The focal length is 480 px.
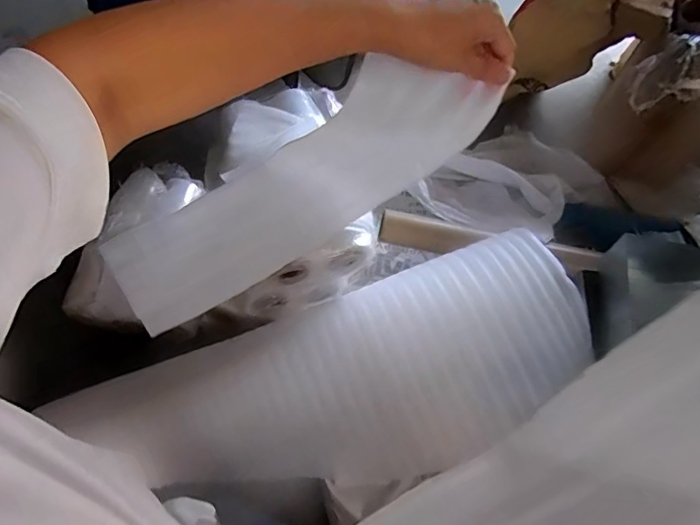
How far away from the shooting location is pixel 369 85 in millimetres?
384

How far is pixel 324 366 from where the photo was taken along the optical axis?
1067 mm

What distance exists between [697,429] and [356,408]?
84.4 centimetres

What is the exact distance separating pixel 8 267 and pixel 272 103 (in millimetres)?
1111

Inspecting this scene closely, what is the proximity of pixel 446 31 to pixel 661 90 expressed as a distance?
123.5cm

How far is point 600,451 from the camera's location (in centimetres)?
23.4

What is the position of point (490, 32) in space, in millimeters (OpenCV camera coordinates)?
(105, -174, 372)

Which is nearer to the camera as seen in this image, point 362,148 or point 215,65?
point 215,65

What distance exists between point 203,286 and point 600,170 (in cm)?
154.0

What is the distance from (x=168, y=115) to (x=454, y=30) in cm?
22.0

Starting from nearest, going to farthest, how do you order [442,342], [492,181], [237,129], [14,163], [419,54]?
[14,163], [419,54], [442,342], [237,129], [492,181]

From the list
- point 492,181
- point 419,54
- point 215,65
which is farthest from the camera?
point 492,181

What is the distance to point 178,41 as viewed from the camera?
0.28 m

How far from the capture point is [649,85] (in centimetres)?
136.2

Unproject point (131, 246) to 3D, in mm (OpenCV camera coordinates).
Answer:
(-219, -16, 462)

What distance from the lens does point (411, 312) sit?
108.0 centimetres

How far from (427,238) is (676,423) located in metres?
1.14

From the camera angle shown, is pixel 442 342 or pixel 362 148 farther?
pixel 442 342

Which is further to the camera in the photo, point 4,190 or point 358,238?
point 358,238

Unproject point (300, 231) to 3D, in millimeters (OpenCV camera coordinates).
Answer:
(-53, -33, 503)

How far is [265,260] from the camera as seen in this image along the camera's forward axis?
0.50 m

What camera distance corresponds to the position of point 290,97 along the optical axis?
4.089ft

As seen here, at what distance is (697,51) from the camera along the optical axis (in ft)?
4.22
